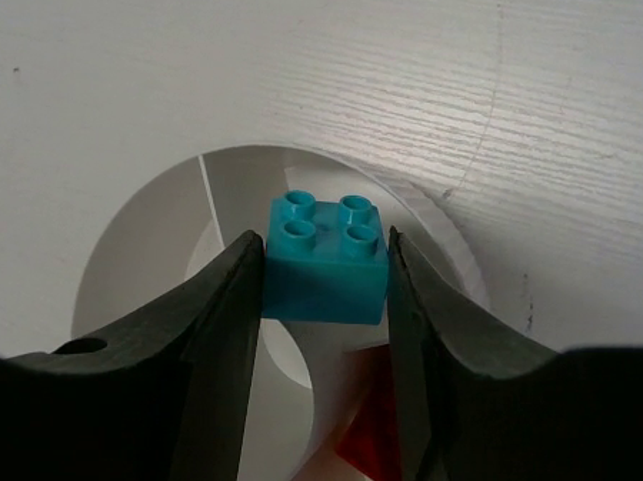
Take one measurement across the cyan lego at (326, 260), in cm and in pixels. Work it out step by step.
Physical size ~ 3.4 cm
Edge pixels: (324, 322), (329, 204)
Size in pixels = sqrt((329 - 324)**2 + (322 - 204)**2) = 118 px
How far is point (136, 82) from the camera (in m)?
0.308
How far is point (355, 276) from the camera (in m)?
0.139
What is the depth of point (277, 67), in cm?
28.3
